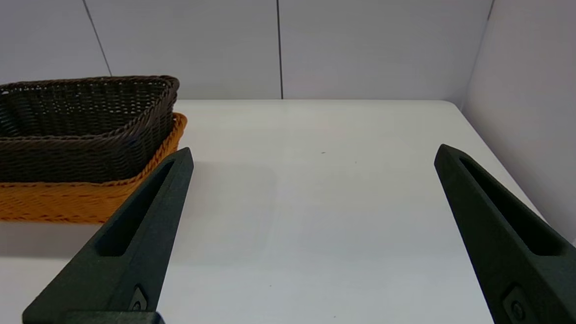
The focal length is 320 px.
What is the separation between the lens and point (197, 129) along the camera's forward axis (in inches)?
23.96

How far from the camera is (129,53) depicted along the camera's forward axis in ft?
2.24

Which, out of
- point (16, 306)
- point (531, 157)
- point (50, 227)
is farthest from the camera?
point (531, 157)

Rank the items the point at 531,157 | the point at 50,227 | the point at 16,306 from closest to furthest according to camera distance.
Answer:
the point at 16,306 < the point at 50,227 < the point at 531,157

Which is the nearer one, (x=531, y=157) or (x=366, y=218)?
(x=366, y=218)

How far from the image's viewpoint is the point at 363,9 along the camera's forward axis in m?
0.59

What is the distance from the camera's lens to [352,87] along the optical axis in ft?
2.24

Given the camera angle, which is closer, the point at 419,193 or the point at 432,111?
the point at 419,193

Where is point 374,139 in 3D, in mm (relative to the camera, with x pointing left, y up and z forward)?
(-148, 39, 548)

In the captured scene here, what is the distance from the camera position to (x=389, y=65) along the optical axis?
648mm

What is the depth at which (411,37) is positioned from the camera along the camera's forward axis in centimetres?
61.4

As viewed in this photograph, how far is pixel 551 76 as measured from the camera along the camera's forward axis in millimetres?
432

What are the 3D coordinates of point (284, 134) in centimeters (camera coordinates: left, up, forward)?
(0.7, 4.9, 57.6)

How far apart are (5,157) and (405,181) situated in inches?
19.16

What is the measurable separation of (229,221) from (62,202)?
0.20 m

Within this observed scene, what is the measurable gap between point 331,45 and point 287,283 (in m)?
0.48

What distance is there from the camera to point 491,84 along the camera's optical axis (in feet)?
1.89

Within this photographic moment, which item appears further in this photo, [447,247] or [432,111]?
[432,111]

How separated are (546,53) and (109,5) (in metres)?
0.75

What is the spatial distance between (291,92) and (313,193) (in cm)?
32.8

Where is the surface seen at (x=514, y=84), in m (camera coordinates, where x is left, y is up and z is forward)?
(-0.361, 0.124, 0.512)

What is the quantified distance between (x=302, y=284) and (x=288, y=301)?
0.077ft

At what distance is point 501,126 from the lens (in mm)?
546
